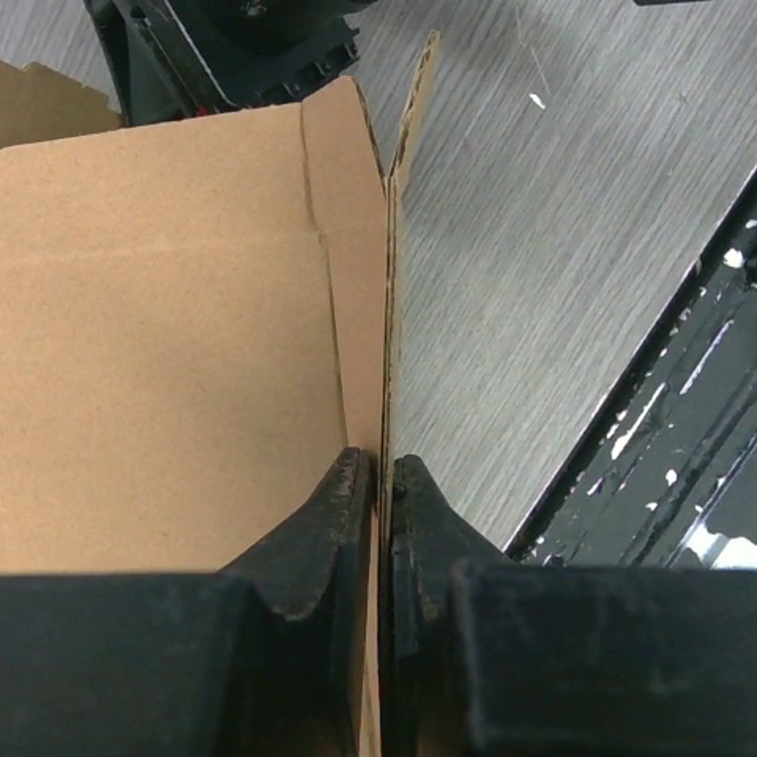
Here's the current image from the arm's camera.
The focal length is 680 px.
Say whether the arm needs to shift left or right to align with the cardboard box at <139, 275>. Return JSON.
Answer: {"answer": "left"}
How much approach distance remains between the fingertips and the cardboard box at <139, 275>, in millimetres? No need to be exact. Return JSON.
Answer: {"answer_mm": 39}
